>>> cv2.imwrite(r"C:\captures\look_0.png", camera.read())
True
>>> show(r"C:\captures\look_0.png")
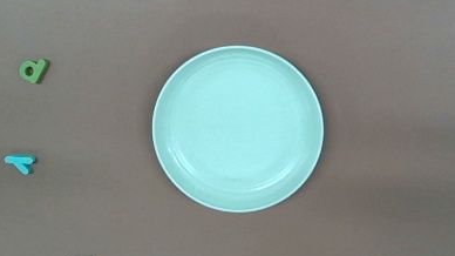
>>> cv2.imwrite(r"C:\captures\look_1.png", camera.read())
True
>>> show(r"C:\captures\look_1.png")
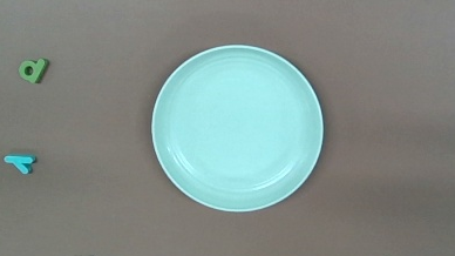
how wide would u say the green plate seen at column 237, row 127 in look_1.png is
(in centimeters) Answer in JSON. {"result_cm": 19.9}
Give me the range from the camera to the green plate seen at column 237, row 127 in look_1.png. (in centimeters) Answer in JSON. {"result_cm": 54.6}
